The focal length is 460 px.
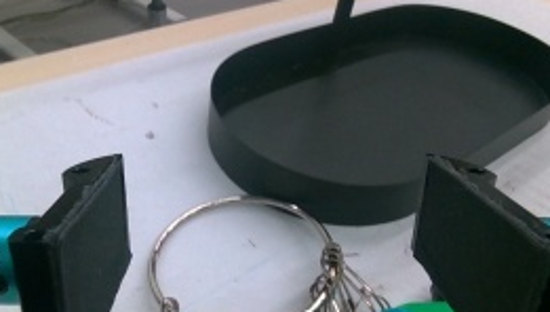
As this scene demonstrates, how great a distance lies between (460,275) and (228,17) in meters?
0.421

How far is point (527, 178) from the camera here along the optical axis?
30.0cm

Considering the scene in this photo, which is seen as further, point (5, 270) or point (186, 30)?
point (186, 30)

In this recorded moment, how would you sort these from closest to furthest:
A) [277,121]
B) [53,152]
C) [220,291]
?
[220,291]
[53,152]
[277,121]

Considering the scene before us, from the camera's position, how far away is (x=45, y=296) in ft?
0.223

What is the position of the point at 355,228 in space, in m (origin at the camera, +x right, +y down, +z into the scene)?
(0.042, 0.039, 0.246)

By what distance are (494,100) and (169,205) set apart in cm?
27.0

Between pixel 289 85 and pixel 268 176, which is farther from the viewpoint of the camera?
pixel 289 85

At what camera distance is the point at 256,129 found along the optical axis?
0.301m

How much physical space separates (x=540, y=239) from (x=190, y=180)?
202 millimetres

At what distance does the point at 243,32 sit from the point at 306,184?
0.257m

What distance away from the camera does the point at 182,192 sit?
0.247 meters

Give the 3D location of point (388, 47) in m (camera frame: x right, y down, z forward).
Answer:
(0.098, -0.095, 0.418)

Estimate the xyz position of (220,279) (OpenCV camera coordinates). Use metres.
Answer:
(-0.026, 0.057, 0.208)

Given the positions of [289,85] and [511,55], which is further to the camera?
[511,55]

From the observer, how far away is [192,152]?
273mm

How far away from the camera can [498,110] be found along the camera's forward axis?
361 millimetres

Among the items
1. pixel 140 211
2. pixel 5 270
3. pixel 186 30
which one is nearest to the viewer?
pixel 5 270

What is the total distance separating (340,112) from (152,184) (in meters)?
0.146

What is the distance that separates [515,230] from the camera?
79mm

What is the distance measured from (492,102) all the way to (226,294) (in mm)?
271

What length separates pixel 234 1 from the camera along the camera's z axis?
211.7 cm

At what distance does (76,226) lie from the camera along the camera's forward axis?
75 mm
